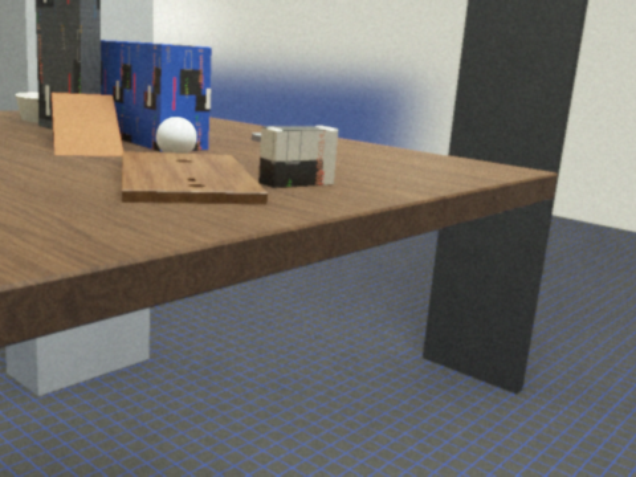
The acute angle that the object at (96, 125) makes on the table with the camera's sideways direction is 69°.
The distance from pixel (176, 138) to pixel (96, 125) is 11 cm.
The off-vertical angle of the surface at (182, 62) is 0°.
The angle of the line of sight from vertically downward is 75°.
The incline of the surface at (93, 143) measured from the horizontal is 21°.
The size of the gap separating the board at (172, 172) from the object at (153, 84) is 7 cm.
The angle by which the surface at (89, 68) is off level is 90°.
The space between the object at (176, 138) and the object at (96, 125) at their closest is 4 cm.
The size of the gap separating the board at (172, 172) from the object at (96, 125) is 3 cm.
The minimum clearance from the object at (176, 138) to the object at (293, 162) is 13 cm.
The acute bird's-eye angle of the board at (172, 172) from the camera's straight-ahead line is 17°.
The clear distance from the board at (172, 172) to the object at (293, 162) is 1 cm.
